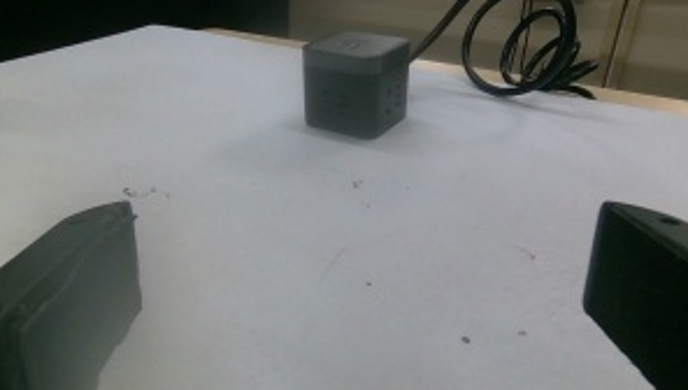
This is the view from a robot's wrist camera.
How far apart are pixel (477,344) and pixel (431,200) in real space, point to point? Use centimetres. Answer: approx. 10.2 cm
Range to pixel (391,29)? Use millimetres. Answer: approx. 1647 mm
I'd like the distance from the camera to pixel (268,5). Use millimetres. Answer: approx. 1374 mm
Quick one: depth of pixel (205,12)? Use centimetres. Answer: approx. 116.7 cm
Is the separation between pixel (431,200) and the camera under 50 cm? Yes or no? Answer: yes
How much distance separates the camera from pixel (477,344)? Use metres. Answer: approx. 0.189 m
